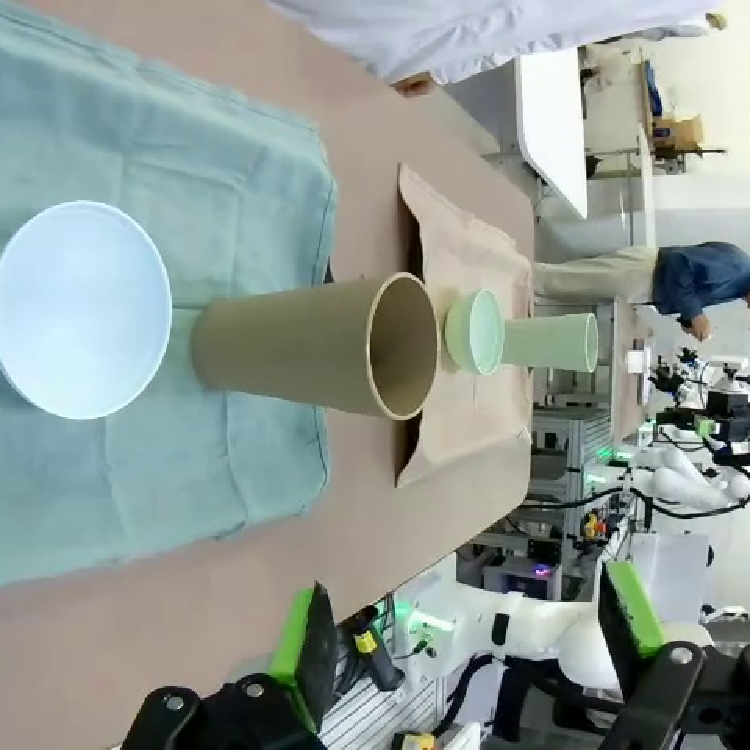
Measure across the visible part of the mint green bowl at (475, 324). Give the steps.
Actual size ≈ 10.8 cm
Opposite edges: (474, 292), (474, 372)
Size in pixels = 372 - 292 = 80 px
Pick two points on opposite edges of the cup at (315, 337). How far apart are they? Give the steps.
Actual size ≈ 7.2 cm
Opposite edges: (315, 288), (315, 403)
Size in pixels = 403 - 288 = 115 px
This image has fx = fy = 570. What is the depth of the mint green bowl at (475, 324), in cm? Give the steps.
Depth = focal length · actual size / size in pixels = 570 · 10.8 / 80 = 77.0 cm
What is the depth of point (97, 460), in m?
0.324
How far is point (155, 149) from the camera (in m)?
0.343
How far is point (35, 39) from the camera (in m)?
0.233
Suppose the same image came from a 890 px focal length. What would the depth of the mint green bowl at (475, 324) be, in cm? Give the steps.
Depth = focal length · actual size / size in pixels = 890 · 10.8 / 80 = 120.2 cm
